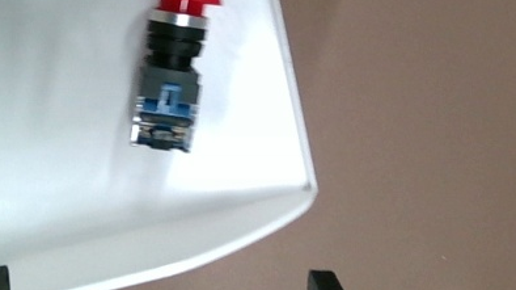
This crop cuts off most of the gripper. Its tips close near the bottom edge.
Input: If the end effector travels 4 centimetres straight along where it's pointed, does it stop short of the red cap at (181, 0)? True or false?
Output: true
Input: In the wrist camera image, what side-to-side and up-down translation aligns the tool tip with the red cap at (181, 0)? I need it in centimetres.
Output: right: 0.4 centimetres; up: 9.7 centimetres
